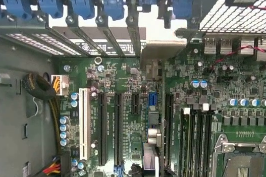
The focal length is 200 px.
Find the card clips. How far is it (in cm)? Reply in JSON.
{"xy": [83, 3], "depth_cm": 11.8}
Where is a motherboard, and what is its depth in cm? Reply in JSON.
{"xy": [133, 88], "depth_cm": 24.3}
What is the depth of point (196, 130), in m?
0.245
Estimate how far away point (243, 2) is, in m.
0.108
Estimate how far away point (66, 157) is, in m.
0.242
